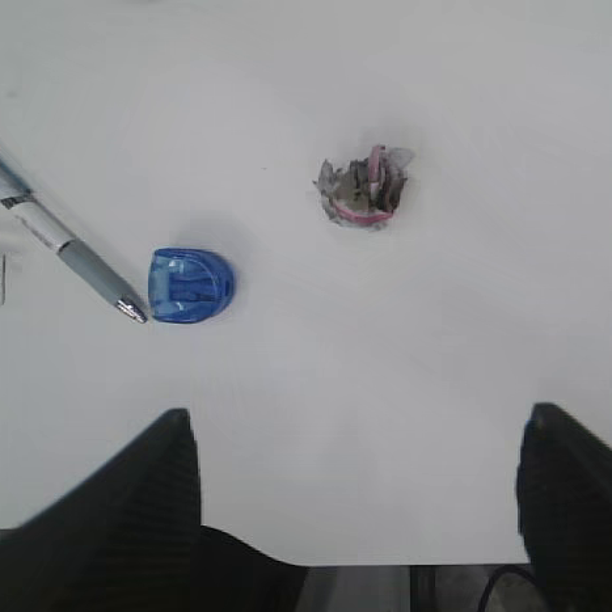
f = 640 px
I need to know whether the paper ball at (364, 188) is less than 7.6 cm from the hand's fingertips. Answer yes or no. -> No.
